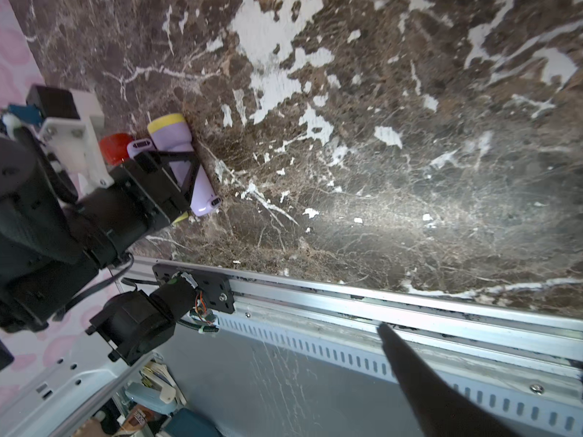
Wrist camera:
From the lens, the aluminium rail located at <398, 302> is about 26.9 centimetres away.
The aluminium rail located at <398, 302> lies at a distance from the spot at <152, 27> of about 44.9 centimetres.
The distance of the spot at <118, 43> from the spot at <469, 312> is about 56.1 centimetres.
